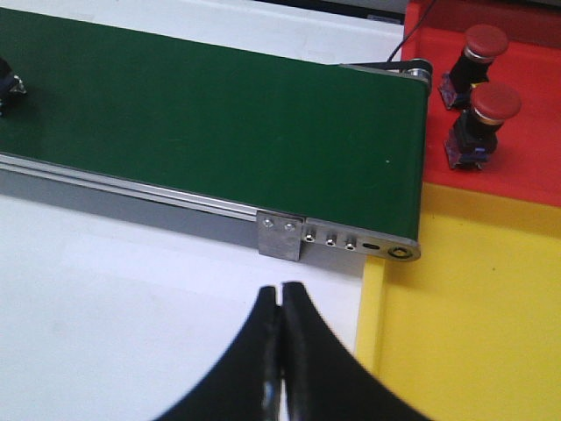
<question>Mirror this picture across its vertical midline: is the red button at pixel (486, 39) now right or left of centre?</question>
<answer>left</answer>
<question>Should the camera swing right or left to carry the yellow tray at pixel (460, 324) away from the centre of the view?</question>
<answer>left</answer>
